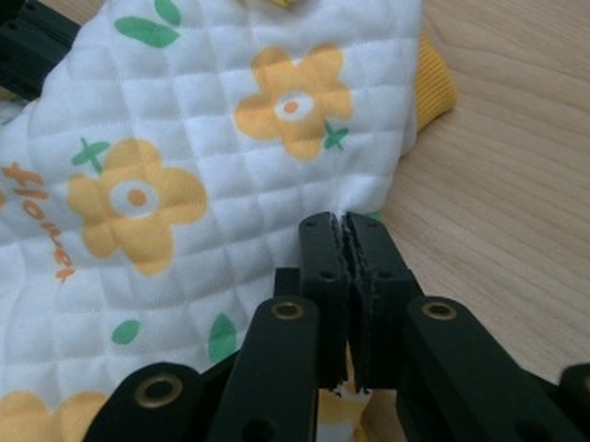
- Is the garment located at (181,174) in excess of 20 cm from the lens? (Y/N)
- N
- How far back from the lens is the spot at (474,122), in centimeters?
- 14.3 cm or so.
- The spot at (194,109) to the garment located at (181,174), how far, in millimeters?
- Straight line: 14 mm.
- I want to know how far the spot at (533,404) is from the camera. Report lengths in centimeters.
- Looks like 5.0 cm.
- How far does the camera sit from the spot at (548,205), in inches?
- It's 4.9 in away.
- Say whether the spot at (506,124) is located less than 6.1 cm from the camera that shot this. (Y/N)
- N
